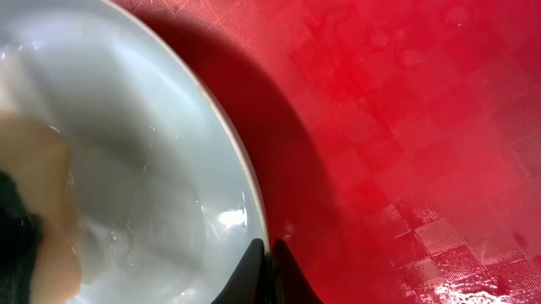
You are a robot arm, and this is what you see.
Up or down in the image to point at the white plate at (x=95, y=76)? up
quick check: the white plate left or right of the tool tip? left
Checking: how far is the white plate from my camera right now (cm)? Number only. 10.8
